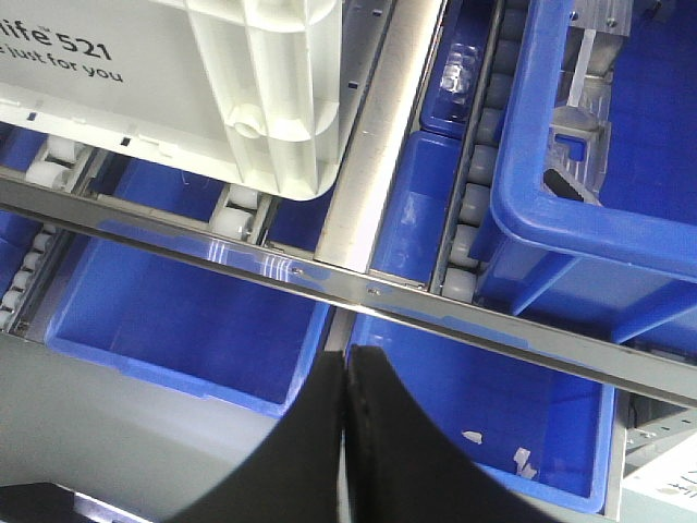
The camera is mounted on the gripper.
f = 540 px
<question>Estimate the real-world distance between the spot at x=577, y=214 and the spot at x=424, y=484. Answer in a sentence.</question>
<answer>Going straight from the spot at x=577, y=214 to the spot at x=424, y=484 covers 188 millimeters.</answer>
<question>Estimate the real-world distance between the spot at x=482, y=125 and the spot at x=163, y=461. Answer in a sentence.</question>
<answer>Going straight from the spot at x=482, y=125 to the spot at x=163, y=461 covers 960 millimeters.</answer>
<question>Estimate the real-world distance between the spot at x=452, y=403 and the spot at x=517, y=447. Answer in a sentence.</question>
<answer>Going straight from the spot at x=452, y=403 to the spot at x=517, y=447 covers 108 millimeters.</answer>
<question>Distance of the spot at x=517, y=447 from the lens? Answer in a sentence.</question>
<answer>Relative to the camera, the spot at x=517, y=447 sits at a depth of 801 millimeters.</answer>
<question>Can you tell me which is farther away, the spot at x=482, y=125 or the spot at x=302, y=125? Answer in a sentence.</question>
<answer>In this photo, of the spot at x=482, y=125 and the spot at x=302, y=125, the more distant one is the spot at x=482, y=125.</answer>
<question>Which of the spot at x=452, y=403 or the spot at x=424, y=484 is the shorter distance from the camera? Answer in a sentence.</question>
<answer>Of the spot at x=452, y=403 and the spot at x=424, y=484, the camera is closer to the spot at x=424, y=484.</answer>
